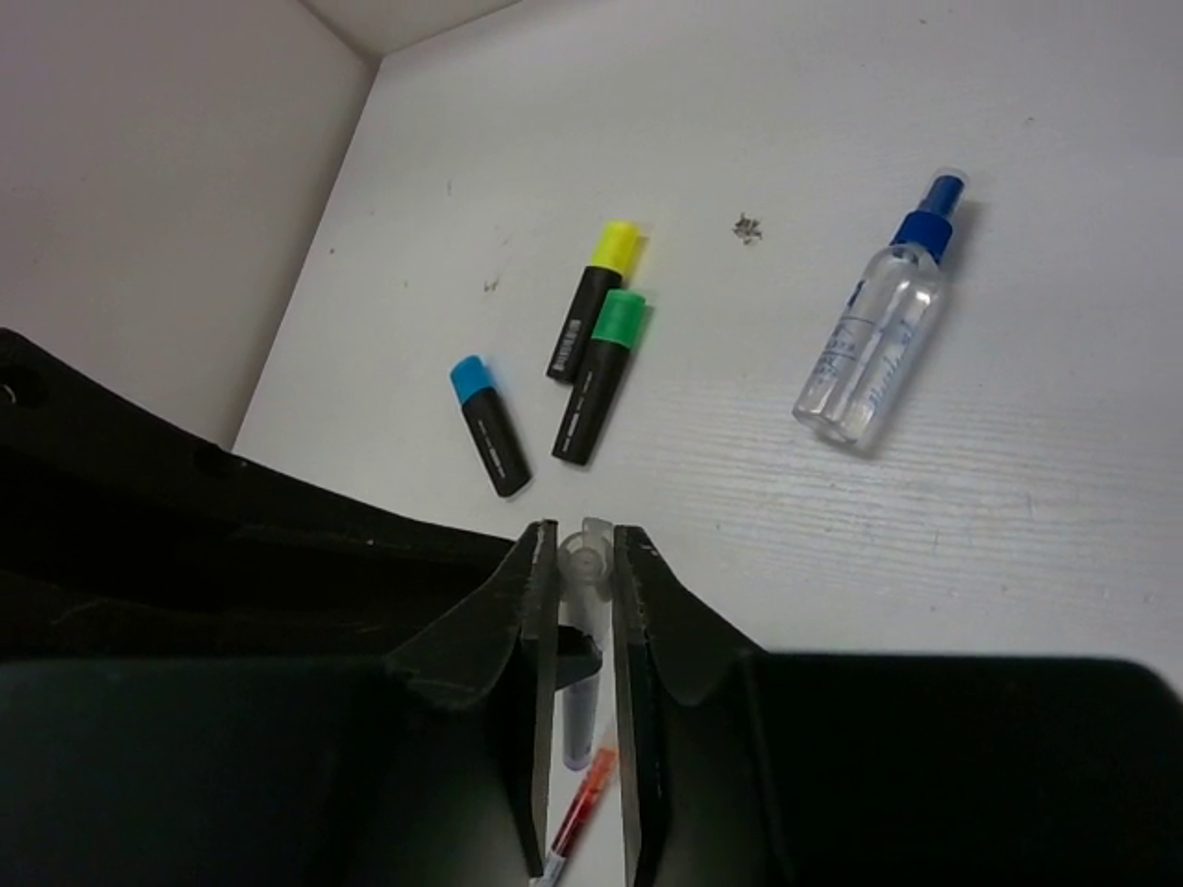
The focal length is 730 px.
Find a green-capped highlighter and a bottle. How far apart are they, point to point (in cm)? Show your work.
Green-capped highlighter: pixel (618, 328), depth ≈ 41.8 cm
Bottle: pixel (877, 340), depth ≈ 31.4 cm
Difference in the image plane ≈ 10.9 cm
Depth difference = 41.8 - 31.4 = 10.4 cm
Distance = √(difference in the image plane² + depth difference²) = √(10.9² + 10.4²) = 15.1 cm
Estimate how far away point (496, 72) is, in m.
0.625
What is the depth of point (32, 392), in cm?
11.6
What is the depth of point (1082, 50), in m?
0.329
